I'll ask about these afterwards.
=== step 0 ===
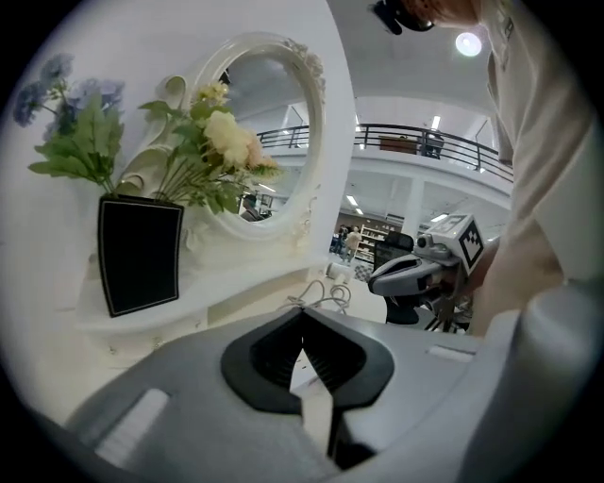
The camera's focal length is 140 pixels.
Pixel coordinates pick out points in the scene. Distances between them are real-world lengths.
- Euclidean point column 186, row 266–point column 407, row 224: 3.586 m
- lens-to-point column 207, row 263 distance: 0.278 m
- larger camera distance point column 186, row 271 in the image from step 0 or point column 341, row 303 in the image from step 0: point column 341, row 303 in the image from step 0
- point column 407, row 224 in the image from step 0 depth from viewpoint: 2.701 m
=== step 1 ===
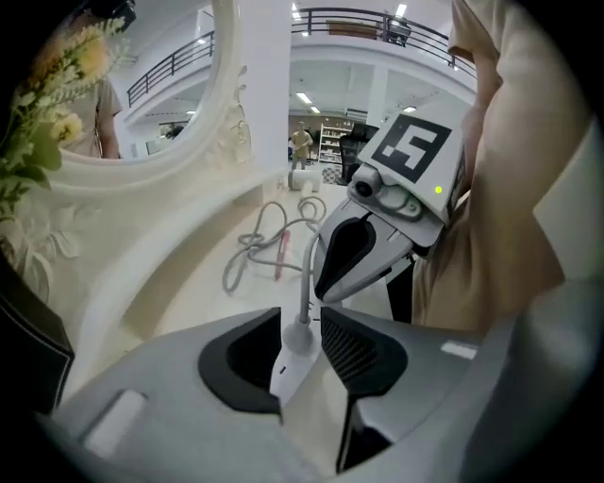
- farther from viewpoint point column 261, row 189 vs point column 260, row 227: point column 261, row 189
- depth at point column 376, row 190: 0.112 m
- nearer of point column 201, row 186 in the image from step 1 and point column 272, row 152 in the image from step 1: point column 201, row 186 in the image from step 1
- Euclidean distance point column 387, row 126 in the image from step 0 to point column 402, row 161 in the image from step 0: 0.852 m
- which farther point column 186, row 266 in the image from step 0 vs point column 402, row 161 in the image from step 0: point column 402, row 161 in the image from step 0
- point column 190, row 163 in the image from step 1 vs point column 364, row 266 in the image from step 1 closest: point column 364, row 266 in the image from step 1
